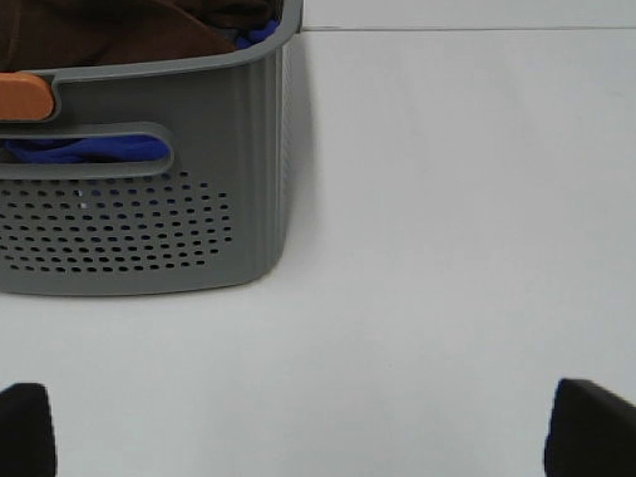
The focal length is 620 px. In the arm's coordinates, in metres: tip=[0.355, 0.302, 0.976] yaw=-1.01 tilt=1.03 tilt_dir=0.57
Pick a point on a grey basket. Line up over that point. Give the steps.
Grey basket: pixel (154, 229)
Going straight down, the gripper lands: below the picture
Error right in the picture ≈ -0.090 m
Error up in the picture ≈ 0.206 m
Picture right, in the arm's axes = (cos(yaw), sin(yaw)) = (cos(-1.01), sin(-1.01)) = (0.532, -0.847)
Picture up, in the arm's axes = (-sin(yaw), cos(yaw)) = (0.847, 0.532)
Move = error right × picture right + error up × picture up = -0.090 × (0.532, -0.847) + 0.206 × (0.847, 0.532) = (0.127, 0.186) m
Goal = tip + move = (0.355, 0.302) + (0.127, 0.186) = (0.482, 0.488) m
Distance to move = √(0.127² + 0.186²) = 0.225 m
Lined up before the move (within 0.02 m)? 0.225 ≥ 0.02, so no
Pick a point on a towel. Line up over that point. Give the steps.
Towel: pixel (129, 19)
Going straight down, the gripper lands: below the picture
Error right in the picture ≈ -0.125 m
Error up in the picture ≈ 0.378 m
Picture right, in the arm's axes = (cos(yaw), sin(yaw)) = (cos(-1.01), sin(-1.01)) = (0.532, -0.847)
Picture up, in the arm's axes = (-sin(yaw), cos(yaw)) = (0.847, 0.532)
Move = error right × picture right + error up × picture up = -0.125 × (0.532, -0.847) + 0.378 × (0.847, 0.532) = (0.254, 0.307) m
Goal = tip + move = (0.355, 0.302) + (0.254, 0.307) = (0.609, 0.609) m
Distance to move = √(0.254² + 0.307²) = 0.398 m
Lined up before the move (within 0.02 m)? 0.398 ≥ 0.02, so no
